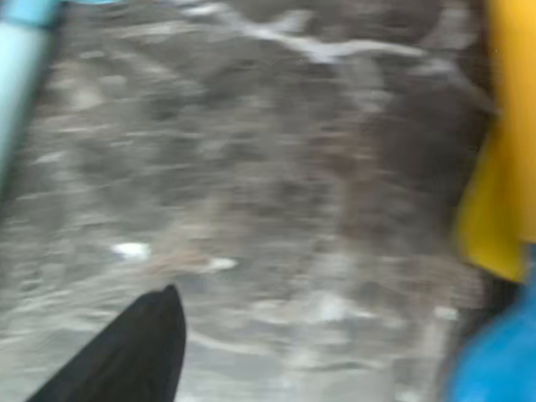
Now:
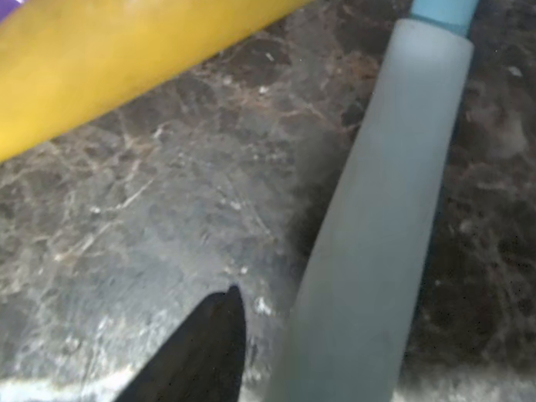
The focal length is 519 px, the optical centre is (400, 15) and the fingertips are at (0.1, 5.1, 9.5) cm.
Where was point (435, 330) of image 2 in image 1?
[23, 230]
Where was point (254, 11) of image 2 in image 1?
out of view
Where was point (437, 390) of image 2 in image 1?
[22, 271]
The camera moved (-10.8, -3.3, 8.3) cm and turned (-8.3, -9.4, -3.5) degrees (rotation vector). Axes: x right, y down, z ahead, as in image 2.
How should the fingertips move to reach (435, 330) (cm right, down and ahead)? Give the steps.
In image 1: (23, 230)
Lens distortion: small
With the camera's turn undone = (23, 230) rotated by (8.3, 9.4, 3.5) degrees = (144, 113)
Disparity in x = 144 - 435 = -291 px
Pixels from centre = 144 - 400 = -256 px
Depth = (focal length × move right - pixels from centre × move ahead) / disparity = (519 × (-10.8) - (-256) × 8.3) / (-291) = (-5605.2 - (-2124.8)) / (-291) = -3480.4 / (-291) = 12.0 cm
Right of the camera ≈ 0.8 cm
Down from the camera ≈ 6.8 cm
Offset = (right, down, depth) - fingertips = (0.8, 6.8, 12.0) - (0.1, 5.1, 9.5) = (0.7, 1.7, 2.5) cm
Would closing now pinch that exact spot? no
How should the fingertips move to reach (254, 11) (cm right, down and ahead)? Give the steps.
In image 1: out of view, so can't triangulate
Depth ≈ 8.2 cm
Right of the camera = (x - centre x) × depth / focal length = (254 - 400) × 8.2 / 519 = -2.3 cm
Down from the camera = (y - centre y) × depth / focal length = (11 - 15) × 8.2 / 519 = -0.1 cm
Offset = (right, down, depth) - fingertips = (-2.3, -0.1, 8.2) - (0.1, 5.1, 9.5) = (-2.4, -5.2, -1.3) cm
Would closing now pinch that exact spot? no
